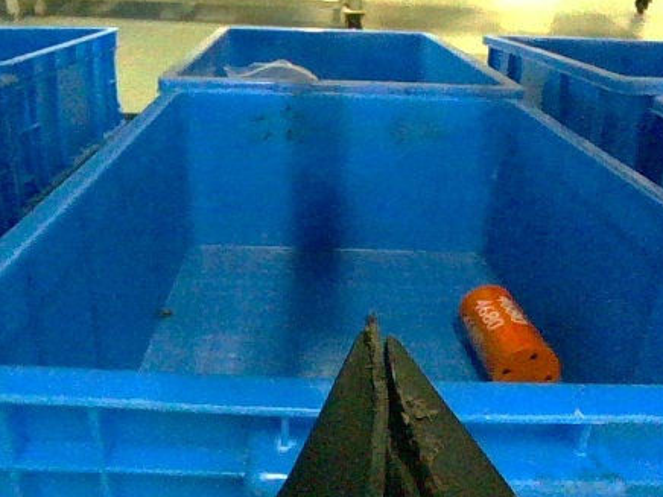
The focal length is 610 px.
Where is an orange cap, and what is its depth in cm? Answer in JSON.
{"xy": [513, 351], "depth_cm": 38.8}
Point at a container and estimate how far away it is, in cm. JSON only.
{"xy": [111, 386], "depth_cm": 16.5}
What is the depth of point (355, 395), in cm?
8.0
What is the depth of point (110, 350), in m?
0.353
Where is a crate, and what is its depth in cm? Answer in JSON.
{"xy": [598, 85], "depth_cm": 62.7}
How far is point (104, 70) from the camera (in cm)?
94.0
